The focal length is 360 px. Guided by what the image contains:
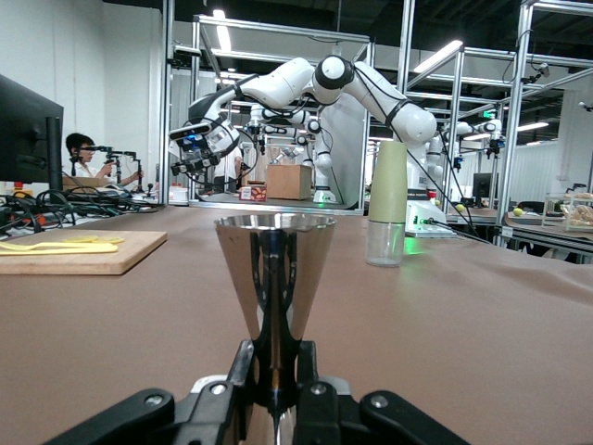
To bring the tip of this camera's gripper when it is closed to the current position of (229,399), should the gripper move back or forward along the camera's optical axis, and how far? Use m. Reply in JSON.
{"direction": "back", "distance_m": 0.051}

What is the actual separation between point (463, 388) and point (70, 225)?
104.9 cm

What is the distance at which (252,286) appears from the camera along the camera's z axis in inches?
4.81

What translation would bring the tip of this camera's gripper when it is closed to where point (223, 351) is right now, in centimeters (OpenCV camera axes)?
(-5.3, 4.3, 13.5)

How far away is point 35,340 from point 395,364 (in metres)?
0.300

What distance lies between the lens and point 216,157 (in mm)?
1001

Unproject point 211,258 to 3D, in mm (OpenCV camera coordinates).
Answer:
(-162, 58, 659)

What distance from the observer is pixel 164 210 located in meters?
1.571

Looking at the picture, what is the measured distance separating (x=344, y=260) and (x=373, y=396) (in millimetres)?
602

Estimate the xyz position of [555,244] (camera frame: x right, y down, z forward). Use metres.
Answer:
(1.093, 0.076, 1.521)

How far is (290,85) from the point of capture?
1016mm

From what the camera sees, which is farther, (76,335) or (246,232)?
(76,335)

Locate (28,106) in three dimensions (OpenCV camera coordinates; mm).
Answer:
(-916, -406, 1201)

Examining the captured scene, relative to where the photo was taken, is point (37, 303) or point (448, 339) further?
point (37, 303)

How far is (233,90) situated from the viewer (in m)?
1.023

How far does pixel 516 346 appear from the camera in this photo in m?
0.341

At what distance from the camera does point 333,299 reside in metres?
0.454

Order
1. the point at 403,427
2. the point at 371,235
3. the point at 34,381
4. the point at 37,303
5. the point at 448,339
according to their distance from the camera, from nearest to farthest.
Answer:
the point at 403,427
the point at 34,381
the point at 448,339
the point at 37,303
the point at 371,235

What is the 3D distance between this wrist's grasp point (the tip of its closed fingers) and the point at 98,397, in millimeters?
141

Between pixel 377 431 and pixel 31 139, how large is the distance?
1.499m

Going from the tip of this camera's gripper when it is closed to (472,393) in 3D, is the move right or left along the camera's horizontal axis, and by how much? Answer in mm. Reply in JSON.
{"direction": "right", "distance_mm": 134}

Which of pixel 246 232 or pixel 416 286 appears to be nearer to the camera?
pixel 246 232

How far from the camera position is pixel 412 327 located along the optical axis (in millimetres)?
375

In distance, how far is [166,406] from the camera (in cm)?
10.8

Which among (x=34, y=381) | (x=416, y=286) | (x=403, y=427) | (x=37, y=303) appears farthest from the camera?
(x=416, y=286)

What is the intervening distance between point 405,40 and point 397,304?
1597 mm

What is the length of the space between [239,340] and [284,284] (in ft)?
0.732
